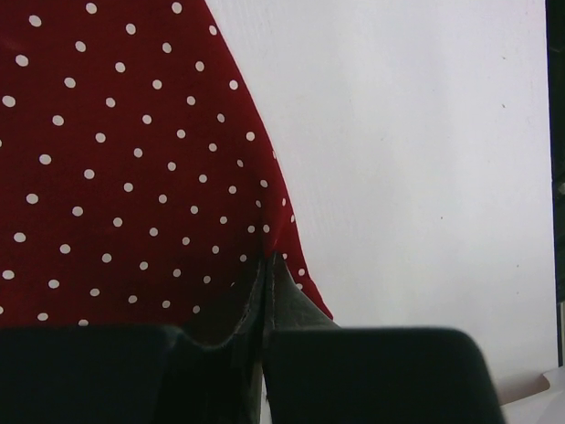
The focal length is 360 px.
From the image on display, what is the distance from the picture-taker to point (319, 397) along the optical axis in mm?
30

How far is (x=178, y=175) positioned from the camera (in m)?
0.129

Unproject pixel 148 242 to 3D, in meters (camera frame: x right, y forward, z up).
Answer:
(-0.048, 0.129, -0.011)

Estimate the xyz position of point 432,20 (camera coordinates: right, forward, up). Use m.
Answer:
(0.068, 0.163, 0.087)

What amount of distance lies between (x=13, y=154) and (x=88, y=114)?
0.025 m

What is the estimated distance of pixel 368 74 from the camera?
154 mm

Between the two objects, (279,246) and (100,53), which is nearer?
(100,53)

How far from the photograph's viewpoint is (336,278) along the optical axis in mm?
165

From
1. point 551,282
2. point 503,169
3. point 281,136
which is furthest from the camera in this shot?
point 551,282

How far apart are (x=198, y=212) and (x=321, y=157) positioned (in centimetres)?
5.6

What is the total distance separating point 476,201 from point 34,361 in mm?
207

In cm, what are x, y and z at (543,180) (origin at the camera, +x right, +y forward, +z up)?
(15.7, 21.6, 1.9)

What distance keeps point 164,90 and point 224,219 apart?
0.166 feet

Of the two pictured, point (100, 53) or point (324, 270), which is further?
point (324, 270)

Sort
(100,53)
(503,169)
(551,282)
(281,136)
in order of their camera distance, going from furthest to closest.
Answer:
(551,282)
(503,169)
(281,136)
(100,53)

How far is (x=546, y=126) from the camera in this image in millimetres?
208

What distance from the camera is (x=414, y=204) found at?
17.7 cm

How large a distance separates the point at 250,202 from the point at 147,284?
49mm

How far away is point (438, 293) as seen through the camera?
0.642 ft

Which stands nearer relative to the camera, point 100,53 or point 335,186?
point 100,53

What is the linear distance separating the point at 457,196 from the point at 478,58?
0.068 m

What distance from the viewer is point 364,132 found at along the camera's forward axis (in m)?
0.158

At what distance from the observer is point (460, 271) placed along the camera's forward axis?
20.0cm
